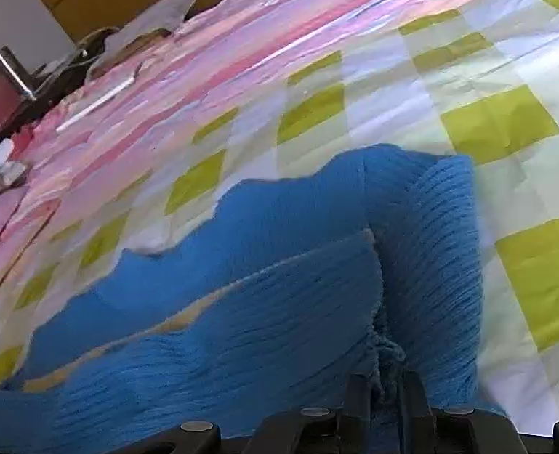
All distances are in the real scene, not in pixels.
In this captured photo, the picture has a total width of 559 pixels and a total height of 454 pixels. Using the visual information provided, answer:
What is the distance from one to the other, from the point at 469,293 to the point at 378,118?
176mm

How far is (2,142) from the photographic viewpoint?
1272mm

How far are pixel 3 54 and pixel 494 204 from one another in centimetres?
158.0

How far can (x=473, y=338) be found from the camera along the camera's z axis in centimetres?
17.5

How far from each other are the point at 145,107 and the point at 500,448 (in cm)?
78.0

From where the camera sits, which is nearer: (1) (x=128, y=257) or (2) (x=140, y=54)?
(1) (x=128, y=257)

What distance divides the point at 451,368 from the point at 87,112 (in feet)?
3.48

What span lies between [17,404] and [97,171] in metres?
0.45

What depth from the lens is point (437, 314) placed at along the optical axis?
185 millimetres

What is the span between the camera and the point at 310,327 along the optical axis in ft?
0.70

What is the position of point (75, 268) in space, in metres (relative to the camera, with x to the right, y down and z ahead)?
(-0.189, 0.035, 0.475)

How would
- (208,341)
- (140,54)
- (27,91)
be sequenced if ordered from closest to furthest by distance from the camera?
(208,341)
(140,54)
(27,91)

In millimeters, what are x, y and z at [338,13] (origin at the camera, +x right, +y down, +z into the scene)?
(60, -245, 588)

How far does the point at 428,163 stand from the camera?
0.26 meters

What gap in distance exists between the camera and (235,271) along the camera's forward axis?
11.40 inches

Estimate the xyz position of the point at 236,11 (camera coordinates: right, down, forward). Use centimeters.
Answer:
(-8.8, -38.7, 93.5)

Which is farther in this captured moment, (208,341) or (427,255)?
(208,341)

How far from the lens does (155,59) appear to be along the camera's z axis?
1.03 m

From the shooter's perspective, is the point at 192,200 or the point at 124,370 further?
the point at 192,200

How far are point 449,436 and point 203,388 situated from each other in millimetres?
161

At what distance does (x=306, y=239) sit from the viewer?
27.1cm

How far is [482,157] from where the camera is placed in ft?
0.84

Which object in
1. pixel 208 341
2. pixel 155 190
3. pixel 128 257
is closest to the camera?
pixel 208 341
